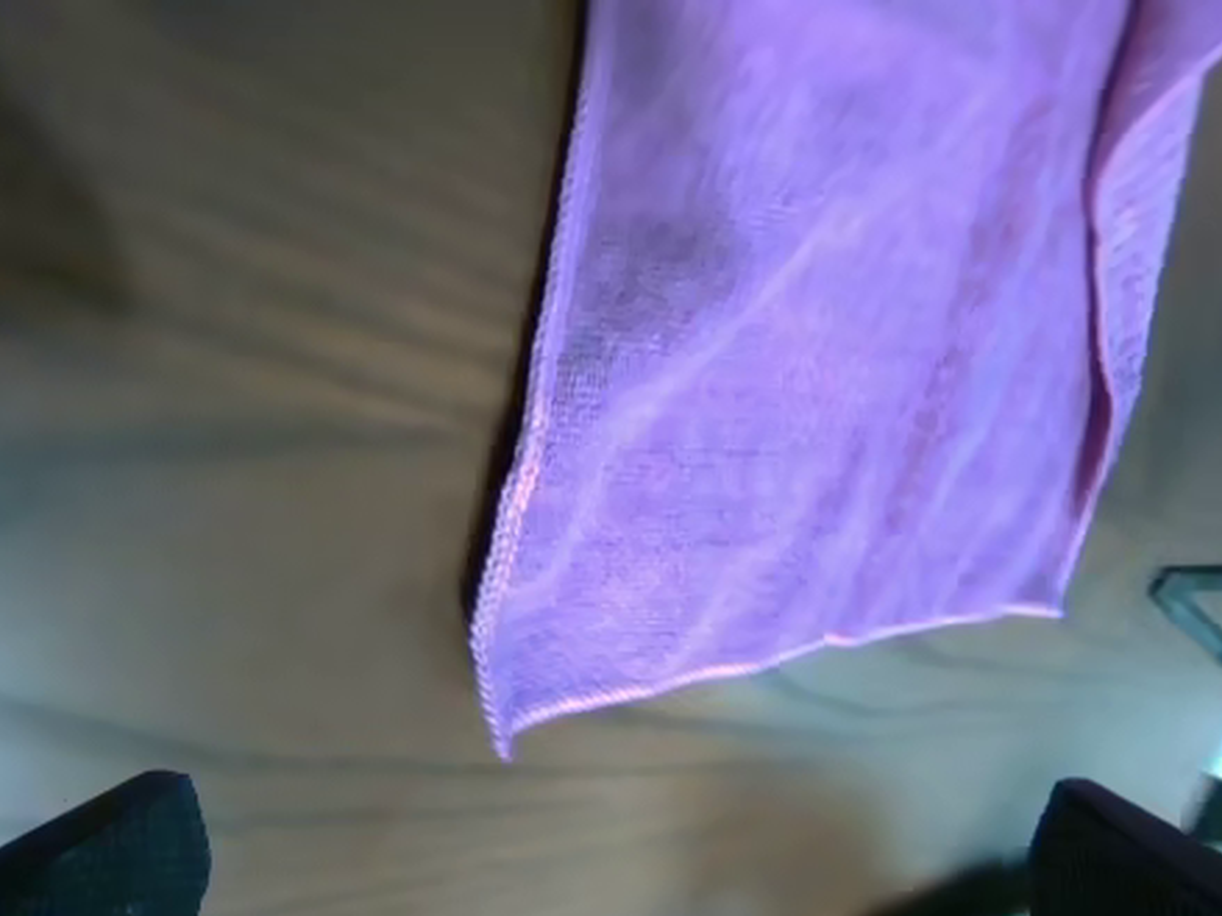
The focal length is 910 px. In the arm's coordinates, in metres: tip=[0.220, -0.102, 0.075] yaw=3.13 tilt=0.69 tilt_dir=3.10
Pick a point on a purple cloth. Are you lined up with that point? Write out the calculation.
Purple cloth: at (875, 171)
Spot straight below the gripper: (281, 518)
Offset right in the image ≈ 0.144 m
Offset up in the image ≈ 0.047 m
Image right, in the arm's axes = (cos(yaw), sin(yaw)) = (cos(3.13), sin(3.13)) = (-1.000, 0.012)
Image up, in the arm's axes = (-sin(yaw), cos(yaw)) = (-0.012, -1.000)
Move = offset right * image right + offset up * image up = 0.144 * (-1.000, 0.012) + 0.047 * (-0.012, -1.000) = (-0.145, -0.045) m
New position = tip + move = (0.220, -0.102) + (-0.145, -0.045) = (0.075, -0.147) m
Length of the move = sqrt((-0.145)^2 + (-0.045)^2) = 0.152 m
Lined up (within 0.02 m)? 0.152 >= 0.02, so no
